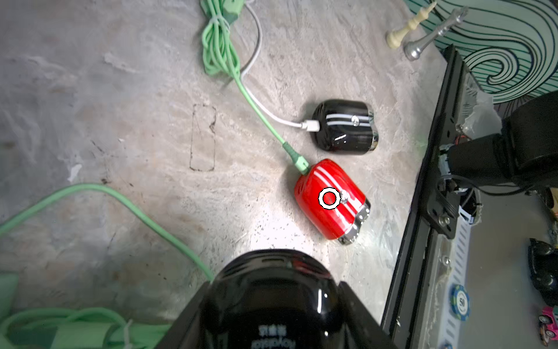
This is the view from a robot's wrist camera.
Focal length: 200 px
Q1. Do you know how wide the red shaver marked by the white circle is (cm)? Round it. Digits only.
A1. 7

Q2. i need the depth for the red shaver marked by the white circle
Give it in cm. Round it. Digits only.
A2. 17

